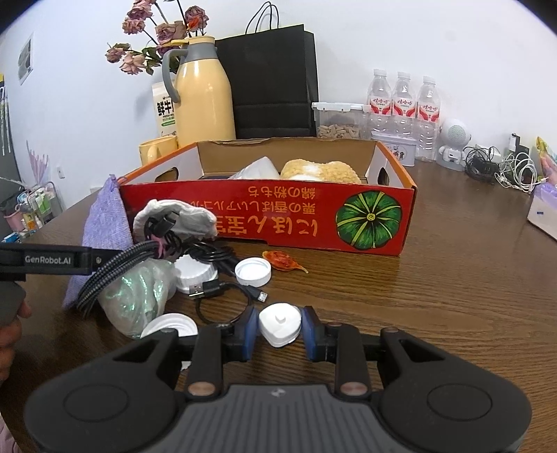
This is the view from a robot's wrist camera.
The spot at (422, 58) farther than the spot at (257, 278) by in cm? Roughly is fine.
about 24 centimeters
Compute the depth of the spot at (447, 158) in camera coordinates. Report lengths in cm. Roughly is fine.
about 53 centimeters
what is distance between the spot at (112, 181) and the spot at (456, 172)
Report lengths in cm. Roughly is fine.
about 68 centimeters
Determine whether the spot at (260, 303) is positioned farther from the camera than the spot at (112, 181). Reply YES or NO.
NO
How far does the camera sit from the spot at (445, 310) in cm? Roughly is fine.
about 17 centimeters
